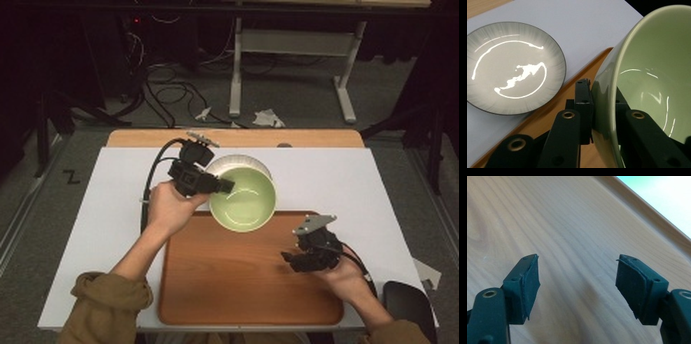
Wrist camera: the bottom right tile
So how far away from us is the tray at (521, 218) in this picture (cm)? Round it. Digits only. 14
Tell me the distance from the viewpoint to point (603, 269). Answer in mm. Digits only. 138
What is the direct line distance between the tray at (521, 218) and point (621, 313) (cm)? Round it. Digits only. 12
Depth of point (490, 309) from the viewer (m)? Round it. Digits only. 0.06
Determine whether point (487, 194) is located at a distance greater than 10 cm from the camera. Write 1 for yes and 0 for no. 1
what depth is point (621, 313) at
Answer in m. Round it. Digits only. 0.13
